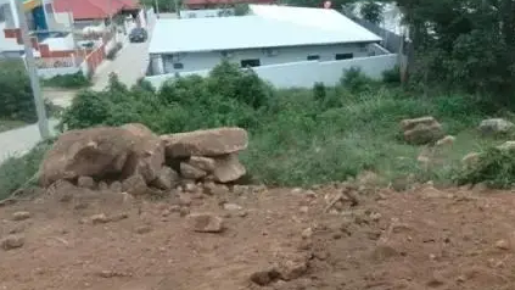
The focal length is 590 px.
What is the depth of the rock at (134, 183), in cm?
640.6
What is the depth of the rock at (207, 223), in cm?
526.6
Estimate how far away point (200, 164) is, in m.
6.977
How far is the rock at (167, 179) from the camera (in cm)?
664.3
